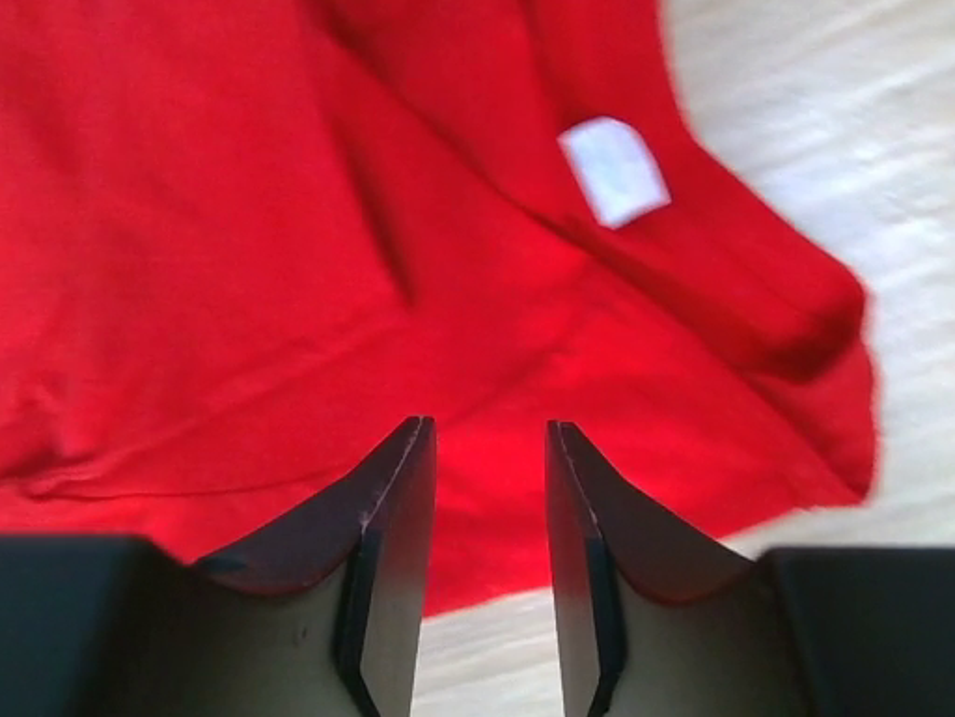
Q1. Could you tell me the width of the white label in millimeters? Just the number.
A1. 19

Q2. wondering how long the white label is
Measure in millimeters. Just the number.
A2. 28

Q3. Give me the depth of the white label. Measure in millimeters. Just the number.
A3. 185

Q4. How far is the red cloth from where the picture was taken in millimeters? Just the number.
A4. 206

